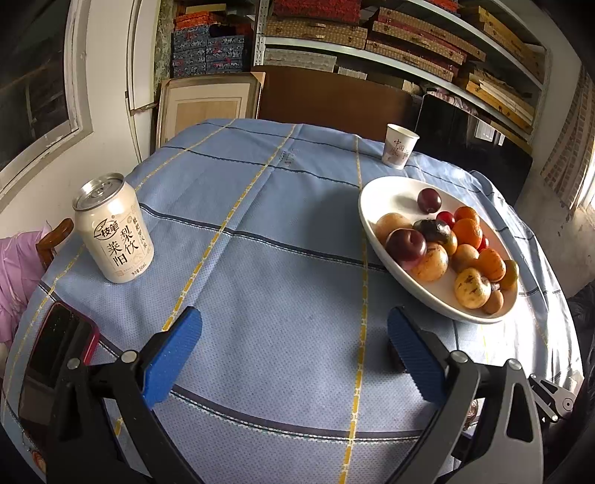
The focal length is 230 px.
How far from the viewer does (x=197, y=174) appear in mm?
317

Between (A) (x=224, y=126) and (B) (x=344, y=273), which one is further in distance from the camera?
(A) (x=224, y=126)

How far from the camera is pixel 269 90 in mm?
1049

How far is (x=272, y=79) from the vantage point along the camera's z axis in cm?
101.2

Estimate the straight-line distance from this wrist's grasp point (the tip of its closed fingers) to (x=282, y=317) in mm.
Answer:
58

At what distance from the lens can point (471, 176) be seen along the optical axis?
51.3 cm

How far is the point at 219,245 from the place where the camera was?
0.747ft

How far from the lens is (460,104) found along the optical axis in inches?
36.33

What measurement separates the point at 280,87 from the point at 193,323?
1.297 metres

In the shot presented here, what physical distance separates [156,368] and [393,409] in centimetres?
16.5

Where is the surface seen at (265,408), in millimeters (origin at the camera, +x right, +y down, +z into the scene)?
(-20, 113, 128)

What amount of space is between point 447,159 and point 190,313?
1418mm

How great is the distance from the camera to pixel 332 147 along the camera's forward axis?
46.5 cm

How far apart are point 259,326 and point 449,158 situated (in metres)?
1.373

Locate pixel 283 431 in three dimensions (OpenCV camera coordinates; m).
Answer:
(-0.007, 0.126, 0.117)

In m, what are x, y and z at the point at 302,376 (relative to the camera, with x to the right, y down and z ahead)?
(0.006, 0.096, 0.149)

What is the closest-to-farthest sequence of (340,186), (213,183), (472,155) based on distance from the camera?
(213,183), (340,186), (472,155)

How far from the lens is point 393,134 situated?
15.59 inches

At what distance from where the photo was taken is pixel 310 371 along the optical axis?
0.152m

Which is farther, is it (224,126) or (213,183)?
(224,126)

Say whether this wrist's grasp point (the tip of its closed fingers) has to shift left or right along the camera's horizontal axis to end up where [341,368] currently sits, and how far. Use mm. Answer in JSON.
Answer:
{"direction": "right", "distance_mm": 37}

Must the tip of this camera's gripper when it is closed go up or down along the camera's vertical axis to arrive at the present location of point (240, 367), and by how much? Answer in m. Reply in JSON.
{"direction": "down", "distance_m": 0.055}

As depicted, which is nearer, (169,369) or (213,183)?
(169,369)

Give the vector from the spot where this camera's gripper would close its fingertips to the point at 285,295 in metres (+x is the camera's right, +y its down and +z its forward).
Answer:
(-0.008, 0.009, 0.067)

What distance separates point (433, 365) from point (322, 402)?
102 millimetres

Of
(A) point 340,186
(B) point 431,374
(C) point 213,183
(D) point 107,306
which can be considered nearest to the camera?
(B) point 431,374

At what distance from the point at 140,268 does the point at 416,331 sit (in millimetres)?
221
